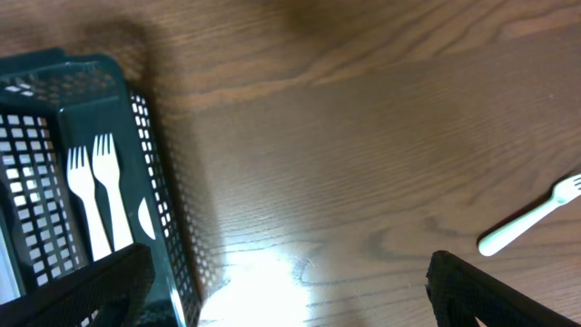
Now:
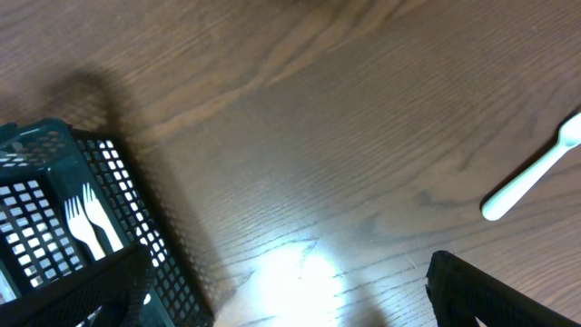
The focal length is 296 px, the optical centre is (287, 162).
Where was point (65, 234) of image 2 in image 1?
[58, 185]
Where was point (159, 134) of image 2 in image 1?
[193, 104]
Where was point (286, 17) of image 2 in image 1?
[347, 26]
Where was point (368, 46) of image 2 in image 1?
[413, 73]
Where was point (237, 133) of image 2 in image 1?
[274, 122]
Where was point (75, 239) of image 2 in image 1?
[71, 192]
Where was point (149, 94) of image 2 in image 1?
[194, 62]
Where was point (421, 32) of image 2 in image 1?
[461, 74]
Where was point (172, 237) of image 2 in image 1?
[179, 212]
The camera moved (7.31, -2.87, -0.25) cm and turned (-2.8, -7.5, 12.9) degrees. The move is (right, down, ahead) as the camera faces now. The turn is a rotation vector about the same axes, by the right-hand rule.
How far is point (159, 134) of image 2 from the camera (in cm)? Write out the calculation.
In image 1: (193, 104)
Lens distortion: small
Corrected for the turn = (193, 104) rotated by (2.8, 7.5, -12.9) degrees = (221, 109)
Shift in x = 221 - 159 = 62 px
Pixels from centre = 221 - 287 = -66 px
Depth = (focal length * move right - pixels from centre * move ahead) / shift = (296 * 7.31 - (-66) * (-0.25)) / 62 = (2163.76 - 16.5) / 62 = 2147.26 / 62 = 34.6 cm
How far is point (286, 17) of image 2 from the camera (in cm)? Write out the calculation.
In image 1: (347, 26)
Lens distortion: small
Corrected for the turn = (347, 26) rotated by (2.8, 7.5, -12.9) degrees = (355, -11)
Shift in x = 355 - 286 = 69 px
Pixels from centre = 355 - 287 = 68 px
Depth = (focal length * move right - pixels from centre * move ahead) / shift = (296 * 7.31 - 68 * (-0.25)) / 69 = (2163.76 - (-17)) / 69 = 2180.76 / 69 = 31.6 cm
